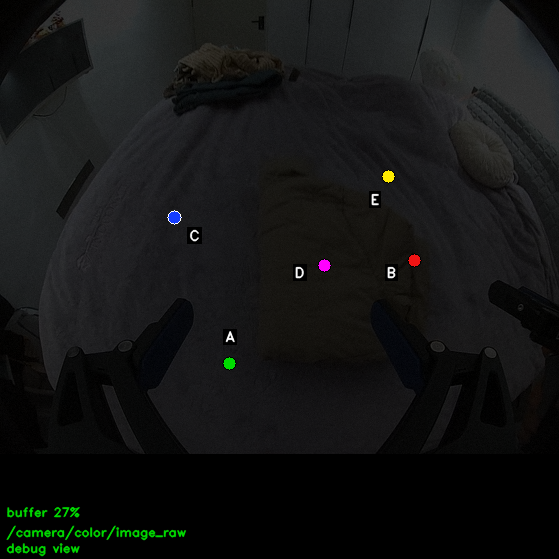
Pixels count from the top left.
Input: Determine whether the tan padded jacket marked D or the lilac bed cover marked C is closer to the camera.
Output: The tan padded jacket
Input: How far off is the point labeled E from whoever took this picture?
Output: About 0.57 meters
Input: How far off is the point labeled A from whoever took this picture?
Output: About 0.30 meters
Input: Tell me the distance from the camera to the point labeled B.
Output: About 0.33 meters
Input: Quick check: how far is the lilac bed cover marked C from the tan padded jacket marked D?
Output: About 0.34 meters
